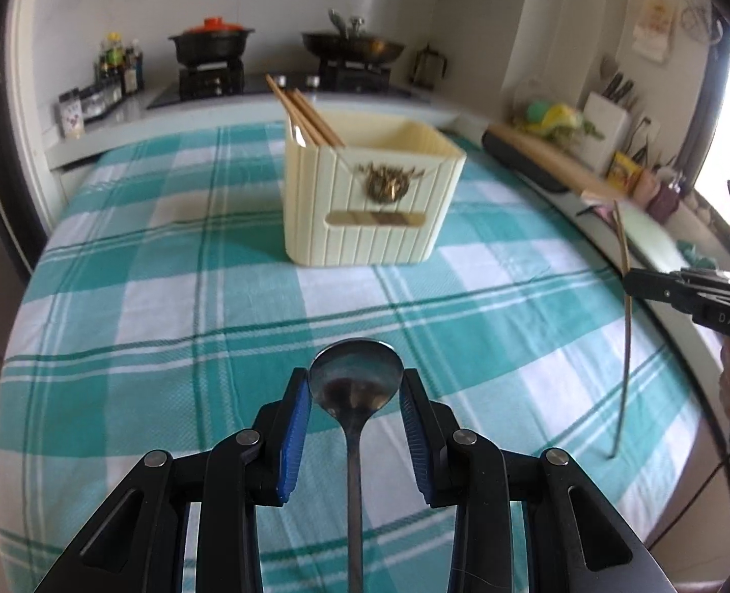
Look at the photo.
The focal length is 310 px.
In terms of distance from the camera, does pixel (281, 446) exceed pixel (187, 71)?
No
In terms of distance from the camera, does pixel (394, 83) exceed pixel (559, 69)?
Yes
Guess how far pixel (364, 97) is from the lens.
69.2 cm
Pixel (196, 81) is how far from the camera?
61.5 cm
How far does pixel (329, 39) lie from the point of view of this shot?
64.8 cm
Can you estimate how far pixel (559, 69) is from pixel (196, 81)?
114.1 cm
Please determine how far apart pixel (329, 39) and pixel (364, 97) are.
22.0 cm
